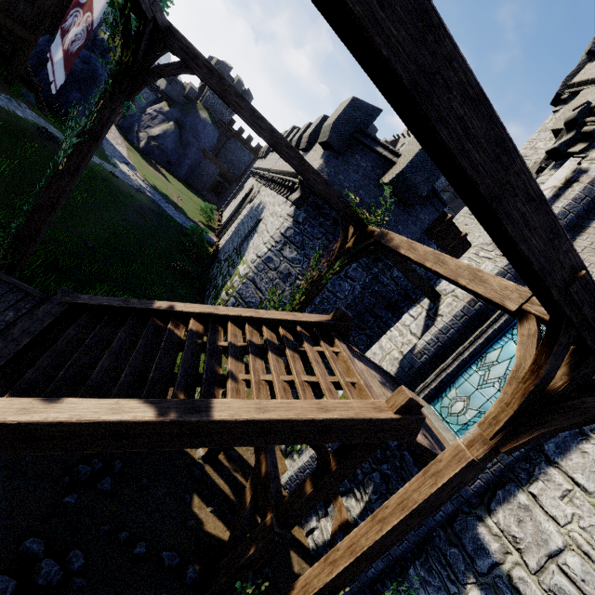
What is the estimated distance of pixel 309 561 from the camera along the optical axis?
24.3 feet

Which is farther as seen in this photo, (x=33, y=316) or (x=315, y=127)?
(x=315, y=127)

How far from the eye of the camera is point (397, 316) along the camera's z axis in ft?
45.1

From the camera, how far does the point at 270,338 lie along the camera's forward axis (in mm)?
6328

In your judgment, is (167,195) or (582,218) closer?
(582,218)

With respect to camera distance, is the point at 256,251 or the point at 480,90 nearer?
the point at 480,90

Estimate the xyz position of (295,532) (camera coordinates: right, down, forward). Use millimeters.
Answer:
(-63, 6319, 8008)

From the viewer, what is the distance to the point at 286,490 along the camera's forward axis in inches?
364

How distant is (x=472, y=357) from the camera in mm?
7875

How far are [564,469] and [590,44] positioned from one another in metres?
20.1

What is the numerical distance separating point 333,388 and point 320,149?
11695 millimetres

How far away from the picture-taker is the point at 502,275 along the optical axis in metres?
7.65

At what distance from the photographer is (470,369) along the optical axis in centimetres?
760

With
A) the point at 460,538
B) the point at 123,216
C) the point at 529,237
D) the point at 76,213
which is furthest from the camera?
the point at 123,216

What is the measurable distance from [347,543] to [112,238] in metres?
15.9

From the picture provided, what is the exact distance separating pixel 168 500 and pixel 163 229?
18962 mm

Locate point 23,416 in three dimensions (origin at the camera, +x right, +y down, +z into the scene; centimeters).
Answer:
(-304, 133, 330)

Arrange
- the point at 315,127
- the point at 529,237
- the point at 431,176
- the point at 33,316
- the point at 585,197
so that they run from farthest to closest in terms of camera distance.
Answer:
the point at 315,127 > the point at 431,176 > the point at 585,197 > the point at 33,316 > the point at 529,237

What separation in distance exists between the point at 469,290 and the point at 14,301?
7.51 metres

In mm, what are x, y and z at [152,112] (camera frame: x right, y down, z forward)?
(-20862, -26594, 42656)

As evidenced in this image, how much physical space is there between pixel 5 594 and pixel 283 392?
4.05m

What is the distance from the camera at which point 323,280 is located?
8148 mm

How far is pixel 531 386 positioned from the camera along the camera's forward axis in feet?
9.71
